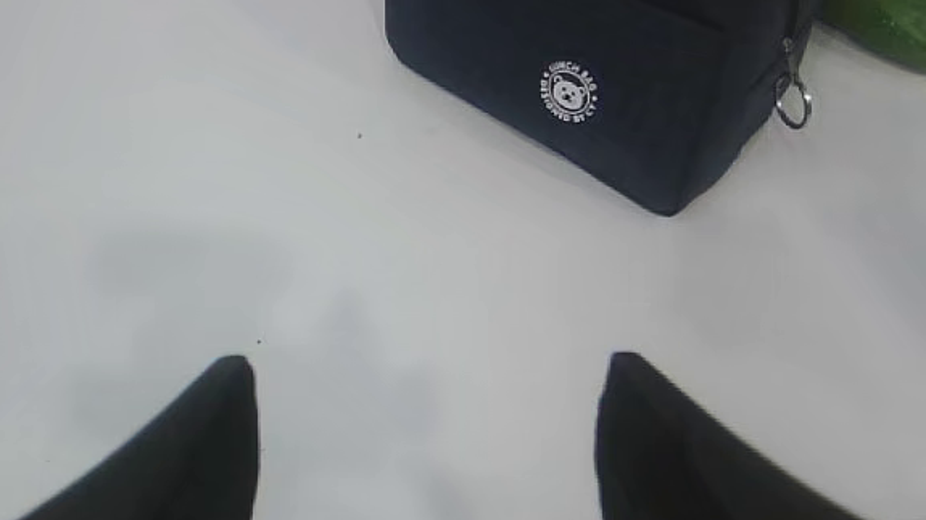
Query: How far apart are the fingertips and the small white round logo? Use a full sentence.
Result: The separation between the fingertips and the small white round logo measures 313 millimetres.
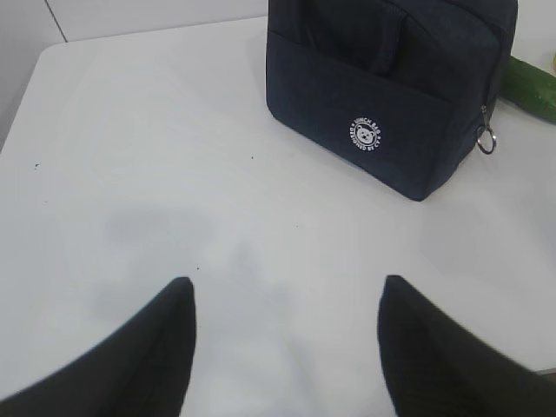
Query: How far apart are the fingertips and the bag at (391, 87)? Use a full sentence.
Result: The separation between the fingertips and the bag measures 290 millimetres.
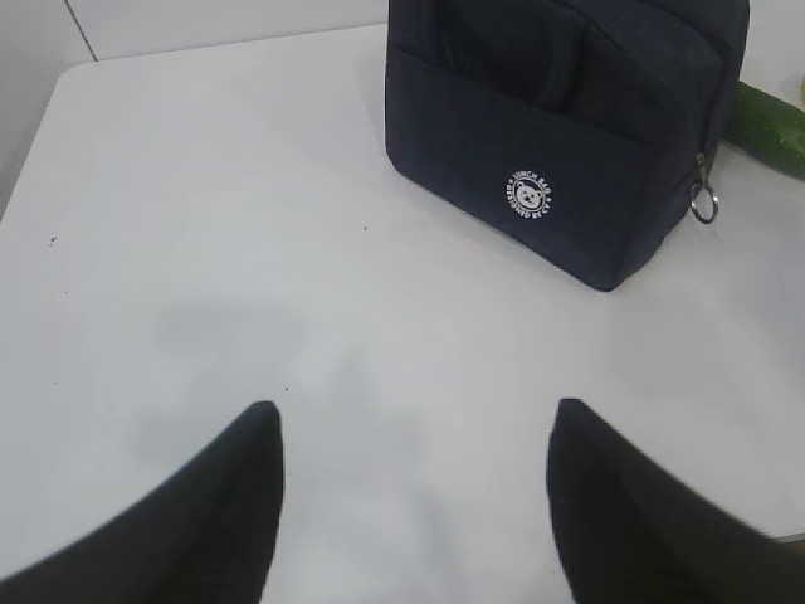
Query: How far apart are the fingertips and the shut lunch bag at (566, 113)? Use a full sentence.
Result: The separation between the fingertips and the shut lunch bag measures 290 millimetres.
